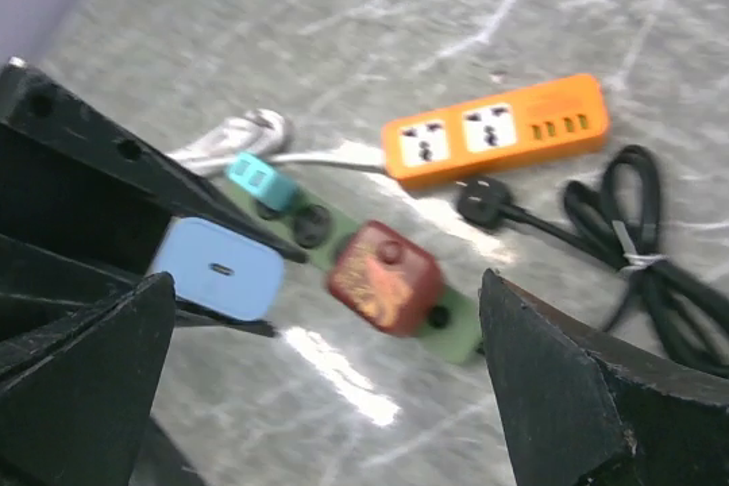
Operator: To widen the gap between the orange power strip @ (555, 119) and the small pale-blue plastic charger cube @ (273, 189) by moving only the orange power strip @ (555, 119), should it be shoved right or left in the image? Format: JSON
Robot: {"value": "right"}
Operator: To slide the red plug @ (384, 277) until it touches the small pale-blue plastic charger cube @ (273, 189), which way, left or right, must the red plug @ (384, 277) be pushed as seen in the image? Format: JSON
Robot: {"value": "left"}
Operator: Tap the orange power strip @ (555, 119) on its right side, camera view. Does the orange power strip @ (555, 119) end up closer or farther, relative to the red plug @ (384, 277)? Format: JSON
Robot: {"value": "closer"}
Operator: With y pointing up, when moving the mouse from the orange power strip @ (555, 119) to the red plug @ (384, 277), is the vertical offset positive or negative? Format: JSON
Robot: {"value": "negative"}
